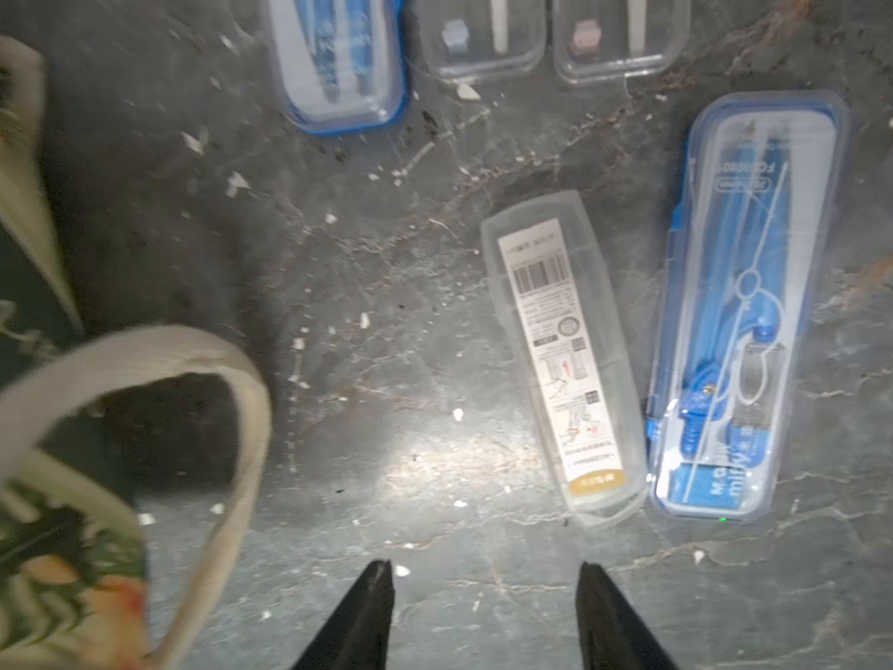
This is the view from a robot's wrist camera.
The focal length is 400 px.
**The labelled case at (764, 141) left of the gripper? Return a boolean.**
false

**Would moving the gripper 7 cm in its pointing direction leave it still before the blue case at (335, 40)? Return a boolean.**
true

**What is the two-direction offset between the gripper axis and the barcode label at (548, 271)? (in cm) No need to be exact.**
Move 2 cm right and 4 cm up.

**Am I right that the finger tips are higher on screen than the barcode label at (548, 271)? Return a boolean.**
False.

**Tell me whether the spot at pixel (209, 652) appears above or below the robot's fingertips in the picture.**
In the picture, the spot at pixel (209, 652) is below the robot's fingertips.

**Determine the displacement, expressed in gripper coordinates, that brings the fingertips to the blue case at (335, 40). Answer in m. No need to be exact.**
The gripper should go 0.06 m left, 0.12 m up and 0.12 m forward.

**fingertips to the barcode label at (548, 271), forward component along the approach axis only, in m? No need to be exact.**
0.10 m along the approach axis.

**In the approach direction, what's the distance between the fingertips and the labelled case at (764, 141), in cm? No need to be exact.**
It's 10 cm.

